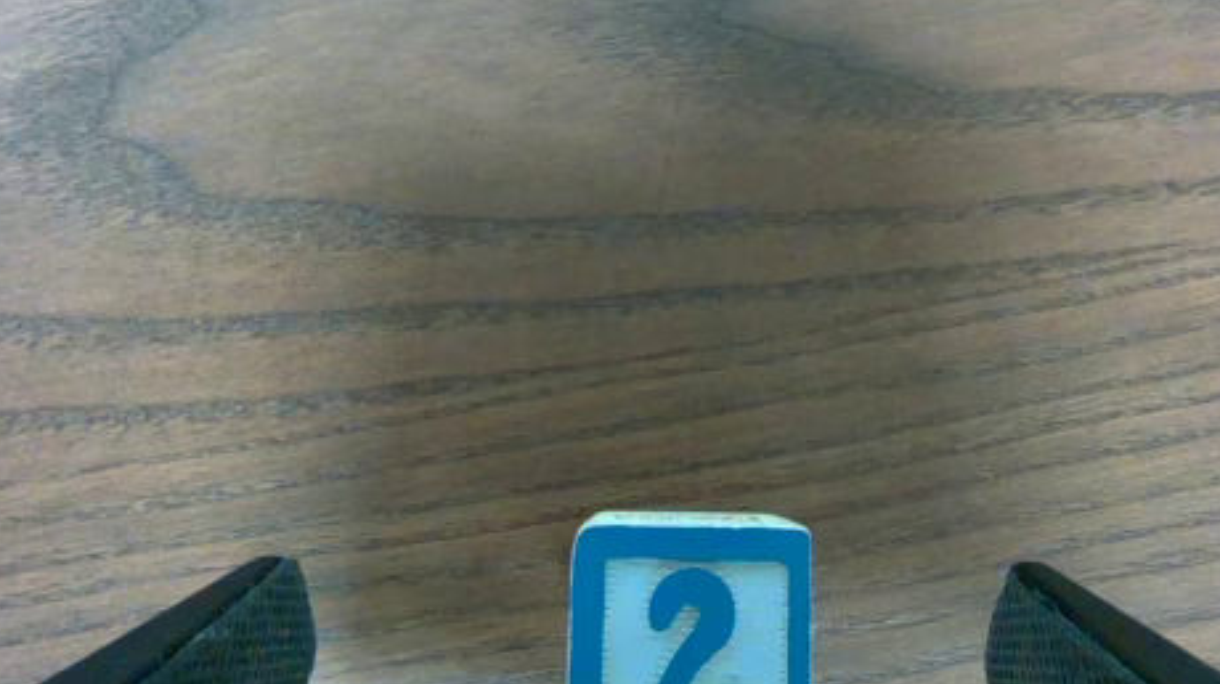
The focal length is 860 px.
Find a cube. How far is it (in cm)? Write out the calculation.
Location: (693, 579)
Endpoints: (571, 644), (810, 644)
Size in pixels = 810 - 571 = 239 px
Real size ≈ 2.9 cm
Depth = focal length · real size / size in pixels = 860 · 2.9 / 239 = 10.4 cm
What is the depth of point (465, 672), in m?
0.13
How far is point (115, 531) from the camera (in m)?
0.14
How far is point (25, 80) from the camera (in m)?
0.15
